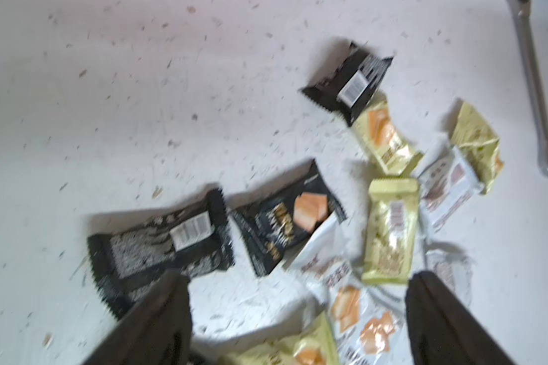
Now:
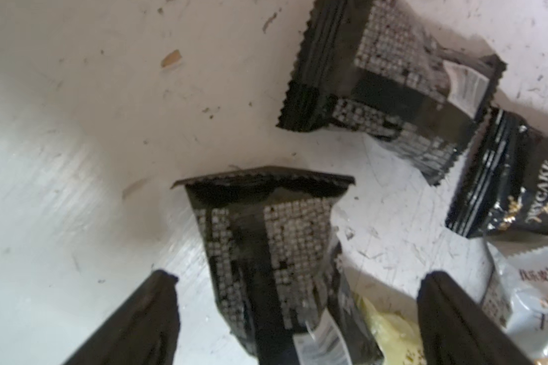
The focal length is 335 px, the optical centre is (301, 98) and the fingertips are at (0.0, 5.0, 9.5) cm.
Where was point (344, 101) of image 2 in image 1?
[129, 294]
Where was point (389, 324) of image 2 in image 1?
[247, 356]
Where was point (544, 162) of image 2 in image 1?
[268, 215]
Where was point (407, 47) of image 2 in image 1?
[138, 251]
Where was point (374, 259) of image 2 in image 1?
[228, 327]
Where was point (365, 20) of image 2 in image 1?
[113, 257]
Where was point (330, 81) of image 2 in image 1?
[117, 291]
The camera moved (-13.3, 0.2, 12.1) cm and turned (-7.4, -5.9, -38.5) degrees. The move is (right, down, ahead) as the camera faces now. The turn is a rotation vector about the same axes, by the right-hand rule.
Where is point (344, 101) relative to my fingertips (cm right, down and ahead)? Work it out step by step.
Same point in image 1: (129, 294)
Lens distortion: small
With the camera's turn undone = (129, 294) rotated by (7.4, 5.9, 38.5) degrees = (112, 112)
Disparity in x = 112 - 344 = -232 px
Pixels from centre = 112 - 301 = -189 px
Depth = (focal length * move right - pixels from centre * move ahead) / disparity = (335 * (-13.3) - (-189) * 12.1) / (-232) = (-4455.5 - (-2286.9)) / (-232) = -2168.6 / (-232) = 9.3 cm
Right of the camera = (x - centre x) * depth / focal length = (344 - 301) * 9.3 / 335 = 1.2 cm
Down from the camera = (y - centre y) * depth / focal length = (101 - 98) * 9.3 / 335 = 0.1 cm
From the fingertips = (right, down, depth) - fingertips = (1.2, 0.1, 9.3) - (0.0, 5.0, 9.5) = (1.2, -4.9, -0.2) cm
Between the fingers? no
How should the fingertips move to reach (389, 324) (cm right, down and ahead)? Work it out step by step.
Same point in image 1: (247, 356)
Lens distortion: small
With the camera's turn undone = (247, 356) rotated by (7.4, 5.9, 38.5) degrees = (162, 221)
Disparity in x = 162 - 389 = -227 px
Pixels from centre = 162 - 301 = -139 px
Depth = (focal length * move right - pixels from centre * move ahead) / disparity = (335 * (-13.3) - (-139) * 12.1) / (-227) = (-4455.5 - (-1681.9)) / (-227) = -2773.6 / (-227) = 12.2 cm
Right of the camera: about 3.2 cm
Down from the camera: about 7.7 cm
From the fingertips = (right, down, depth) - fingertips = (3.2, 7.7, 12.2) - (0.0, 5.0, 9.5) = (3.2, 2.7, 2.7) cm
Between the fingers? no
